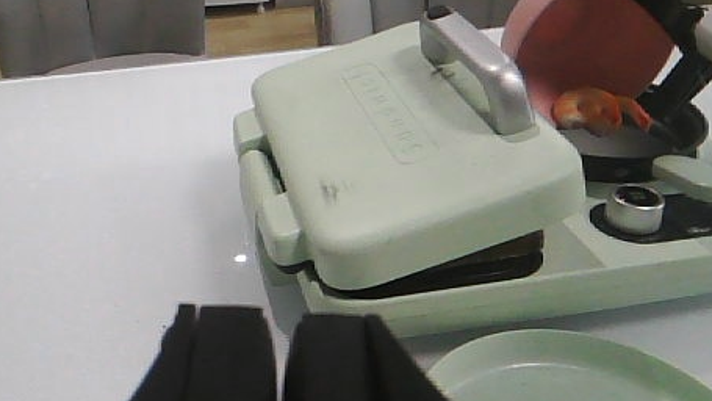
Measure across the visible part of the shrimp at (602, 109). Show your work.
Real size ~ 3.6 cm
Edges: (597, 135), (606, 91)
Size in pixels = sqrt((606 - 597)**2 + (135 - 91)**2) = 45 px
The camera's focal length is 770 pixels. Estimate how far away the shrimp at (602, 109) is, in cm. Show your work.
Depth = focal length * real size / size in pixels = 770 * 3.6 / 45 = 61.6 cm
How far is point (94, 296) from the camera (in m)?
0.541
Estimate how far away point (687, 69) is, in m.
0.508
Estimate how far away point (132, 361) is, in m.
0.485
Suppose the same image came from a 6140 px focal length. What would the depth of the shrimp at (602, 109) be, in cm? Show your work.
Depth = focal length * real size / size in pixels = 6140 * 3.6 / 45 = 491.2 cm
